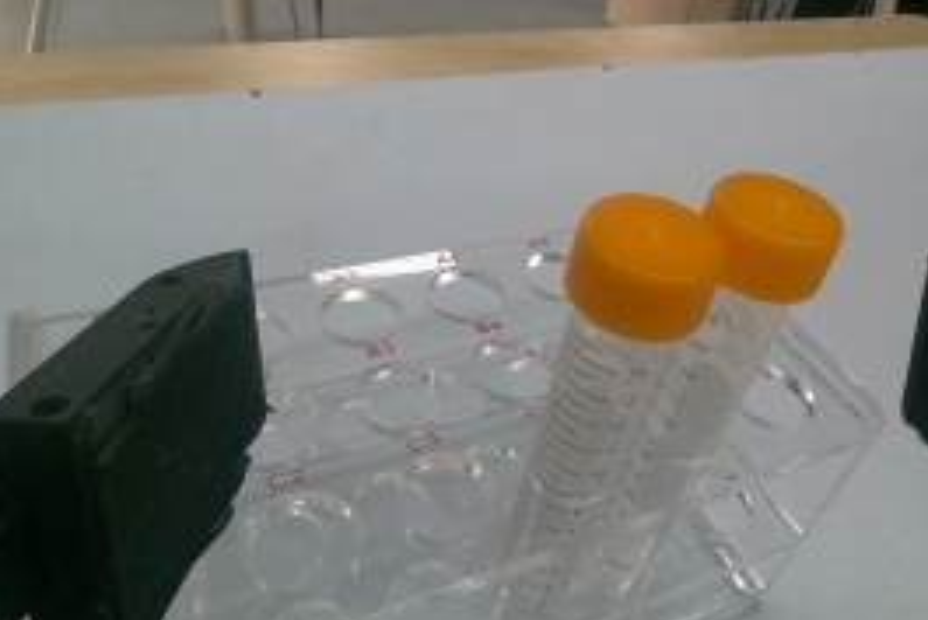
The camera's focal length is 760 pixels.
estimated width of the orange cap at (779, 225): 0.019 m
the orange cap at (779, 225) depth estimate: 0.111 m
